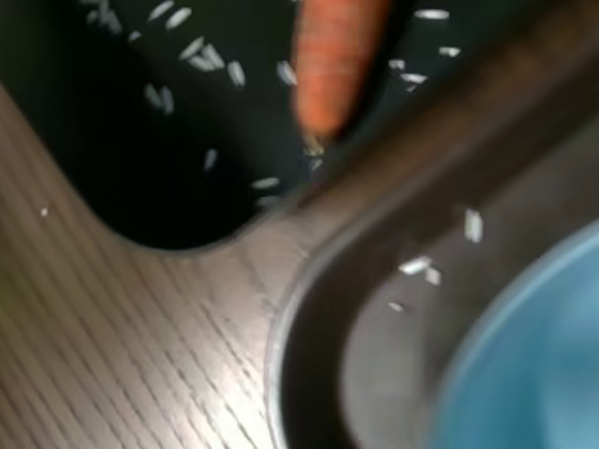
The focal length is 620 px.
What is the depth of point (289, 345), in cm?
14.9
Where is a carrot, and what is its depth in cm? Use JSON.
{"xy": [334, 42], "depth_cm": 13.7}
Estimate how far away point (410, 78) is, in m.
0.149
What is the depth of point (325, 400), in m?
0.158
